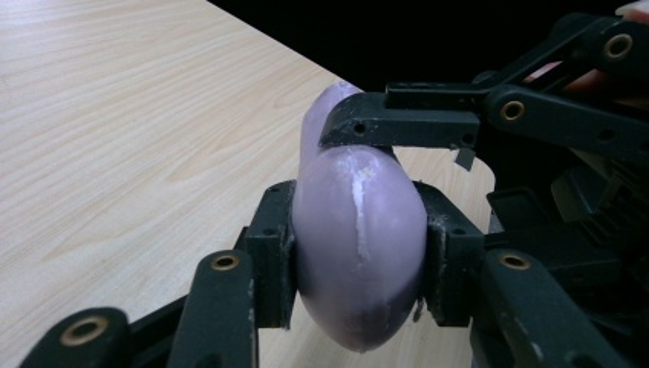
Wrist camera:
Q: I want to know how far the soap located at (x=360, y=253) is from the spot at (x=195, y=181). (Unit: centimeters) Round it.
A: ~23 cm
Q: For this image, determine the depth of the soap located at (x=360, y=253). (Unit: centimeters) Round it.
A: ~7 cm
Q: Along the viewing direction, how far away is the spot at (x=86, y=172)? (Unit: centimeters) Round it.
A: ~24 cm
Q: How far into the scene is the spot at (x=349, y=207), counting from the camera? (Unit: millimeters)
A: ~69 mm
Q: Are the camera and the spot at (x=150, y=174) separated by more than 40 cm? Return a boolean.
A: False
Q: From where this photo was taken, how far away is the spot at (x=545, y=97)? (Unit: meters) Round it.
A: ~0.08 m
